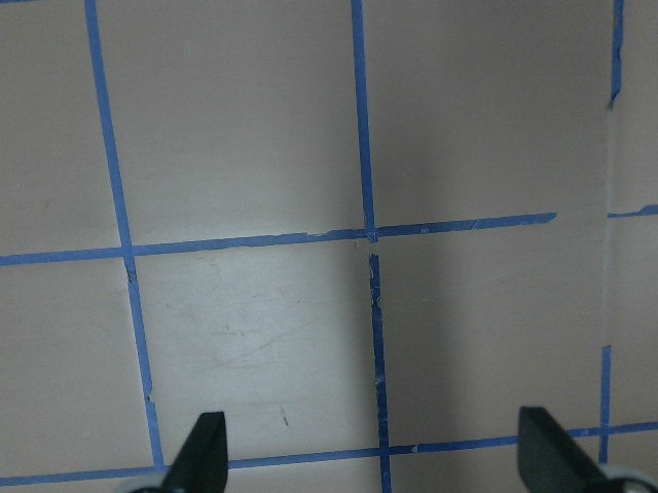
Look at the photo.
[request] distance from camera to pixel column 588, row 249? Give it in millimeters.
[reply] I'd say 485 millimeters.
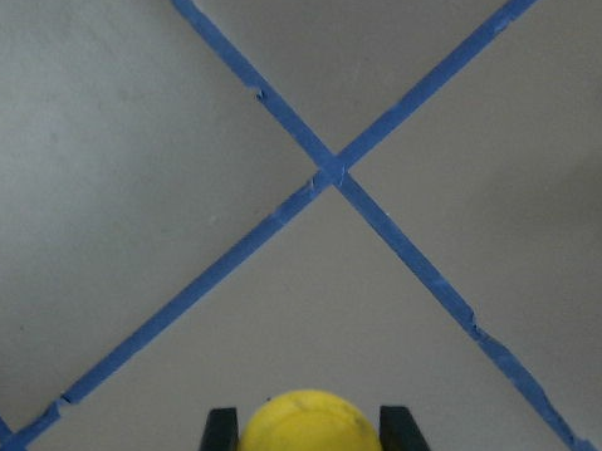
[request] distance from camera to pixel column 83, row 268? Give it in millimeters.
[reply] I'd say 324 millimeters.
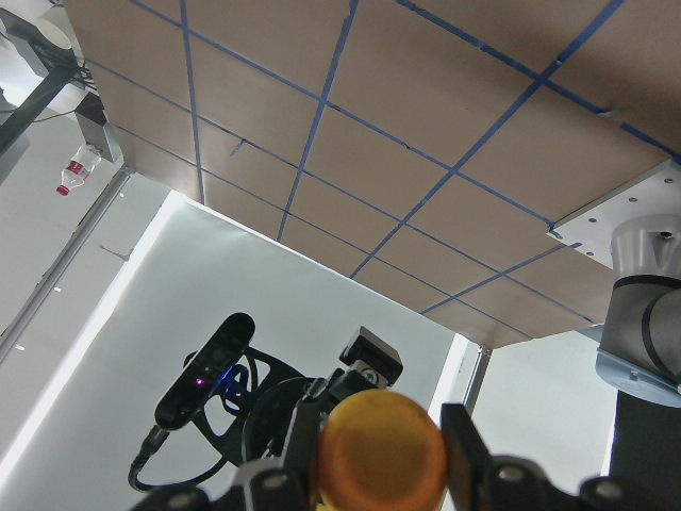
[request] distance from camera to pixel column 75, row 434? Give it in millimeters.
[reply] I'd say 2180 millimeters.
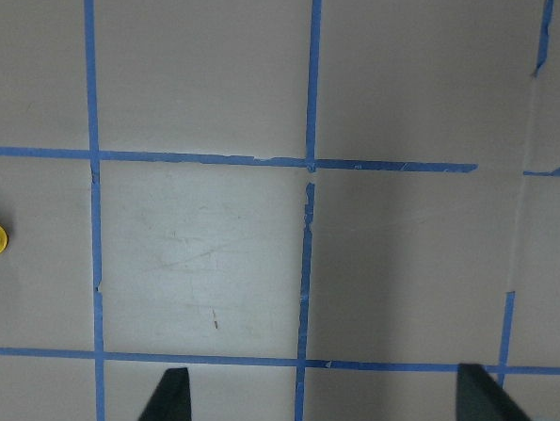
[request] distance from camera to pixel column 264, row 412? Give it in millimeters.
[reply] I'd say 534 millimeters.
